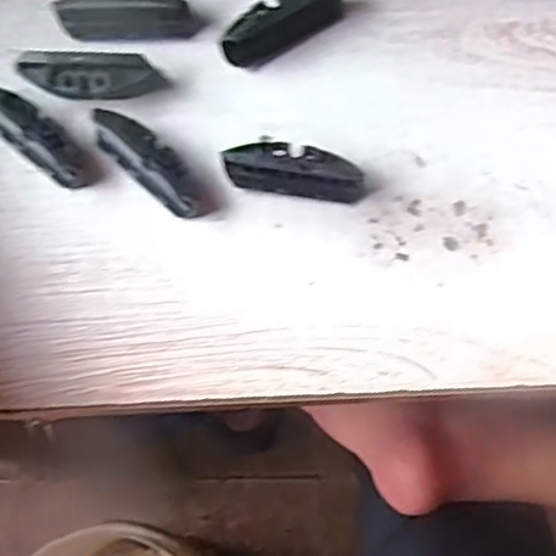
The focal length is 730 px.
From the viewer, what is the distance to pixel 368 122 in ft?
1.309

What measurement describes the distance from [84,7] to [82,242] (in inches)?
4.92

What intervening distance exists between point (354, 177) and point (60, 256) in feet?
0.514

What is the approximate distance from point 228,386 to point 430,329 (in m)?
0.105

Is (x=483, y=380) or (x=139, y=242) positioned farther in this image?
(x=139, y=242)

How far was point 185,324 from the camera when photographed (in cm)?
37.9

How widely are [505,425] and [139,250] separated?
11.64 inches

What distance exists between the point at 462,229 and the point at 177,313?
6.02 inches

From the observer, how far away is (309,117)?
1.320 feet

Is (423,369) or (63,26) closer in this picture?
(423,369)

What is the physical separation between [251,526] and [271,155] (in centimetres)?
85.8

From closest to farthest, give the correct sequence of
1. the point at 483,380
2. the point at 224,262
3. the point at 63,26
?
1. the point at 483,380
2. the point at 224,262
3. the point at 63,26

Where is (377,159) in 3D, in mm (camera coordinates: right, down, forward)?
(54, -61, 393)

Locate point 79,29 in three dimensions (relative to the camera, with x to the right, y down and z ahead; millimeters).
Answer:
(-104, -131, 425)

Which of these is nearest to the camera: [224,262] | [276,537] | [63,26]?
[224,262]

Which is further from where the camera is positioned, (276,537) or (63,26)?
(276,537)

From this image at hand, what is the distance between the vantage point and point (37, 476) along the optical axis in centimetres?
113.8

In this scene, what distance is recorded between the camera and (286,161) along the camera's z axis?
0.376m

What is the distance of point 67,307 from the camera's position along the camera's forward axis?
0.385m

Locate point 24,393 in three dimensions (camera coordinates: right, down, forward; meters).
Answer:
(-0.124, 0.059, 0.379)

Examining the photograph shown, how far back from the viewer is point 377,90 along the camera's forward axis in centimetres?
40.4

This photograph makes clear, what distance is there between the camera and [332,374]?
0.362 metres

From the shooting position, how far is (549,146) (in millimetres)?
382
